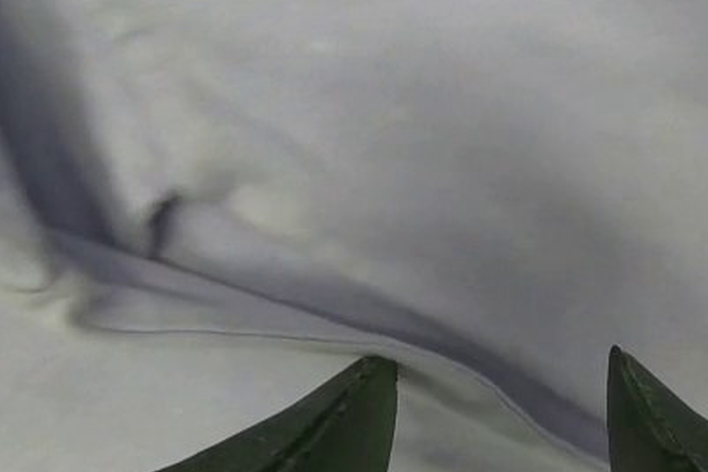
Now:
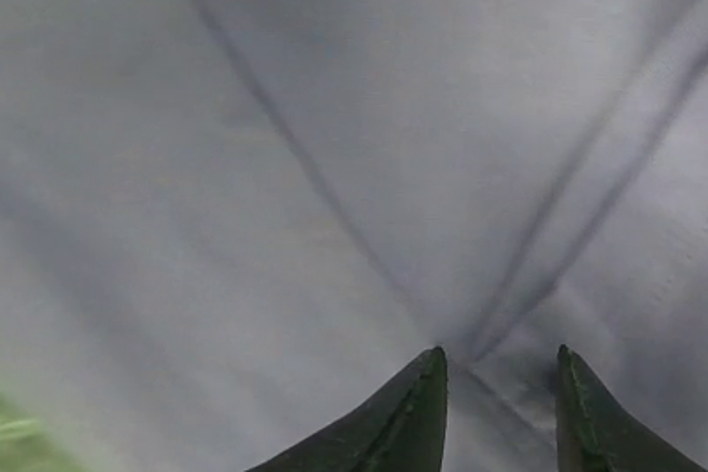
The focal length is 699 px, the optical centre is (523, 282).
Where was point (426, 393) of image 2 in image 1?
on the gripper
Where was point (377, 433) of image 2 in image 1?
on the gripper
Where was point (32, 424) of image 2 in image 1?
out of view
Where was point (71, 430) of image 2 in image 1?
out of view
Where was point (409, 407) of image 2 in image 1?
on the gripper
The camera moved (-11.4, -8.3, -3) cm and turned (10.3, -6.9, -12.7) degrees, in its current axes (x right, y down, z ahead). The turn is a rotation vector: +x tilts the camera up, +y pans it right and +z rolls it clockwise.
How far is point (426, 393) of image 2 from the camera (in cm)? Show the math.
Same point in image 1: it moves with the camera, so can't triangulate
Estimated depth ≈ 12.6 cm
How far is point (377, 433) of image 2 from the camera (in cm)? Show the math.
Same point in image 1: it moves with the camera, so can't triangulate
Estimated depth ≈ 9.8 cm
